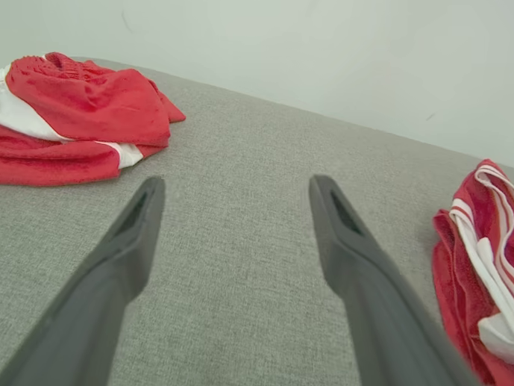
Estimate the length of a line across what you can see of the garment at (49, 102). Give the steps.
True size ≈ 9.3 cm
Edges: (43, 57), (60, 184)
Apparent size = sqrt((60 - 43)^2 + (184 - 57)^2) = 128 px
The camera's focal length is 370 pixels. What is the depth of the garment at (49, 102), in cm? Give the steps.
Distance from the camera = focal length * true size / apparent size = 370 * 9.3 / 128 = 26.9 cm
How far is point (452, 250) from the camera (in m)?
0.238
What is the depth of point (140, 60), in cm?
64.3
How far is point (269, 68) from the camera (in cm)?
61.7
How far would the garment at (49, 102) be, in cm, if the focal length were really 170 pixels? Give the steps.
Distance from the camera = focal length * true size / apparent size = 170 * 9.3 / 128 = 12.4 cm
